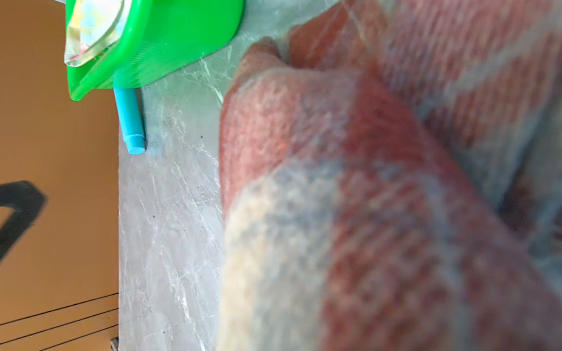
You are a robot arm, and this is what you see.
**Question:** Identify whichever of point (147, 169) and point (59, 194) lies farther from the camera. Use a full sentence.
**Answer:** Comparing how far point (147, 169) and point (59, 194) are from the camera, the farther is point (59, 194).

**Question:** Of the two, point (233, 33) and point (123, 263), which is closest to the camera? Use a full sentence.
**Answer:** In this photo, of point (233, 33) and point (123, 263), the one closer to the camera is point (233, 33).

**Question:** Is distance camera to point (151, 197) smaller than 70 cm?
**Answer:** Yes.

**Question:** how far away is point (160, 231) from the camera in this shot
Tell me briefly.
**Answer:** The depth at point (160, 231) is 40.4 cm.

**Question:** Less than 20 cm from the camera: is that where point (146, 161) is?
**Answer:** No.

